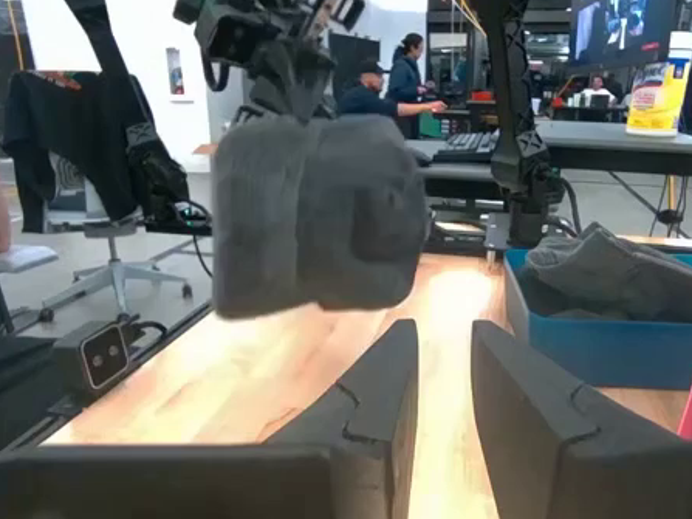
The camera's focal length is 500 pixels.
Input: Pixel column 615, row 151 vs pixel column 308, row 335: how much deeper into the scene is the first?
[a] 22cm [b] 41cm [c] 12cm
Output: b
Input: How distant is the table located at column 243, row 367 from the blue bin located at column 652, row 338?
[a] 36cm [b] 18cm [c] 9cm [d] 72cm
Output: a
Input: Need depth of the table located at column 243, row 367 from the camera.
[a] 22cm [b] 48cm [c] 105cm [d] 10cm
Output: b
Input: For the log: distance between pixel column 308, row 335 and pixel column 677, row 226?
[a] 77cm [b] 115cm
Output: b
Input: is the blue bin located at column 652, row 338 behind pixel column 437, row 265 depth-wise
[a] No [b] Yes
Output: a
Input: Camera-to-pixel column 519, row 456 range?
[a] 7cm [b] 4cm [c] 3cm
Output: a
